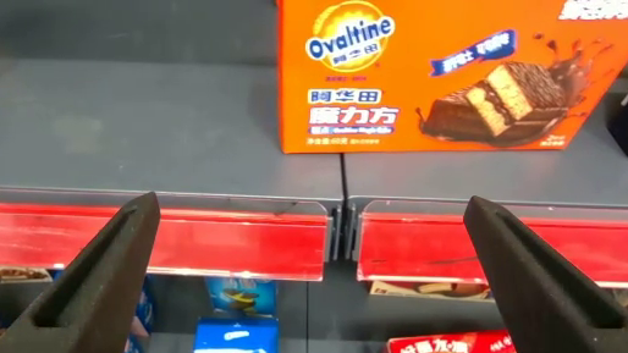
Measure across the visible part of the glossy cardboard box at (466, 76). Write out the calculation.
Physical size ≈ 19.2 cm
Endpoints: (279, 76), (617, 76)
Size in the image = 617 − 279 = 338 px
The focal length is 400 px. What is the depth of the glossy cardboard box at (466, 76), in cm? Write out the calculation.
Depth = focal length × physical size ÷ size in the image = 400 × 19.2 ÷ 338 = 22.7 cm
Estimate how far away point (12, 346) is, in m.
0.071
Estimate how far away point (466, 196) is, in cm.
24.4
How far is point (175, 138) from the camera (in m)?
0.269
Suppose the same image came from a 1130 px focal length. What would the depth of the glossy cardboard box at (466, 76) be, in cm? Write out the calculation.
Depth = focal length × physical size ÷ size in the image = 1130 × 19.2 ÷ 338 = 64.2 cm
